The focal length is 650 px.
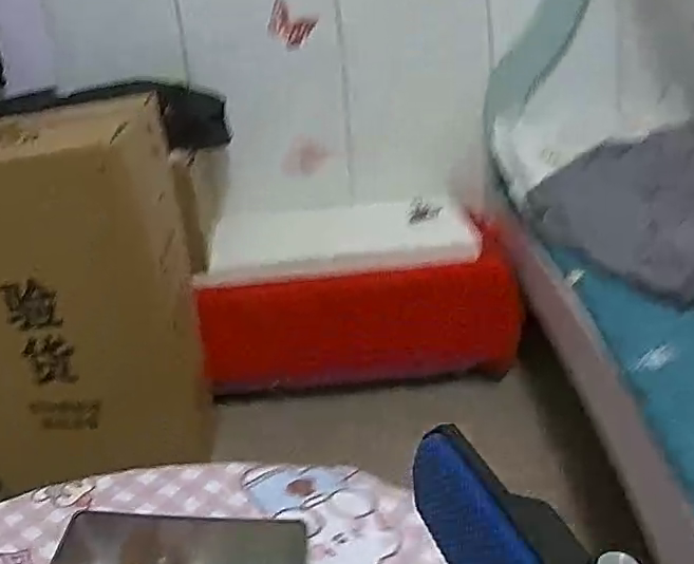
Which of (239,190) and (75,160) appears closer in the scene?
(75,160)

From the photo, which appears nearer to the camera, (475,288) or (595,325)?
(595,325)

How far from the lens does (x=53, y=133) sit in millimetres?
1002

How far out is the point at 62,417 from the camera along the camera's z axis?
1.140m

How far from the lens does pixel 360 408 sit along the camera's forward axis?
1604 millimetres

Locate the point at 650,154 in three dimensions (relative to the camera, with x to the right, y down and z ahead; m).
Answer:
(0.736, -0.276, 1.410)

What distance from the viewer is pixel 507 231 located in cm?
161.0

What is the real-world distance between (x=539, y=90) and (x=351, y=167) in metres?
0.552

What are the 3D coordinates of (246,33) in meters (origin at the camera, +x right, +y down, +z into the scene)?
(-0.225, -0.609, 1.515)

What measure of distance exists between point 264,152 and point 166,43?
376mm

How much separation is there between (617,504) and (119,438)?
3.433 ft

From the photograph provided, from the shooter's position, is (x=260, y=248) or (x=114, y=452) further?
(x=260, y=248)

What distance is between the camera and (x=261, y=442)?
1514 mm

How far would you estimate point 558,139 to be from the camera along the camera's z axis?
1.604 m

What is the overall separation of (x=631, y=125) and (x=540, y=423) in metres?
0.829

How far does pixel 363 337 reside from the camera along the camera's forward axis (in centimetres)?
152.7

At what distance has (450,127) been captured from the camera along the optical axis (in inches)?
65.95

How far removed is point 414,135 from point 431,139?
1.87 inches

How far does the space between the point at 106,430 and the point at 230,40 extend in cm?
96.8

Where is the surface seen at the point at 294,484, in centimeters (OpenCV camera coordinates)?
(-3.3, 14.7, 46.2)

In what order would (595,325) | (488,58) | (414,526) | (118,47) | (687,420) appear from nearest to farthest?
(414,526)
(687,420)
(595,325)
(118,47)
(488,58)

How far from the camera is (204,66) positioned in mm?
1542

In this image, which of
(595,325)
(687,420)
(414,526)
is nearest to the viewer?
(414,526)
